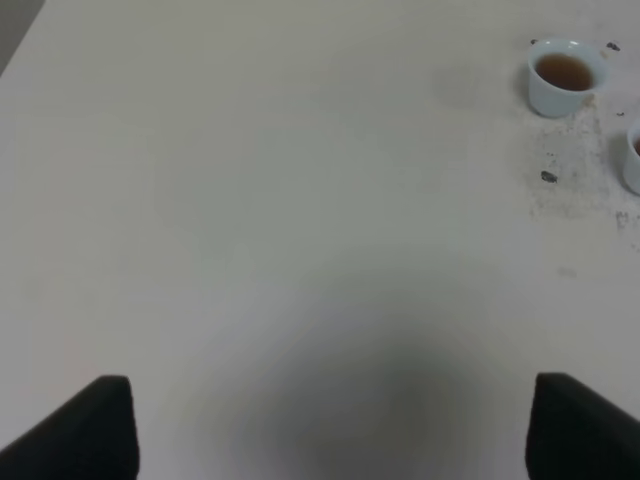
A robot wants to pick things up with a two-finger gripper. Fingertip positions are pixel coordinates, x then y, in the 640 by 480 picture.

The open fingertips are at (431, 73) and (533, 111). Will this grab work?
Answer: No

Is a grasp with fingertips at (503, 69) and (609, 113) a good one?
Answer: Yes

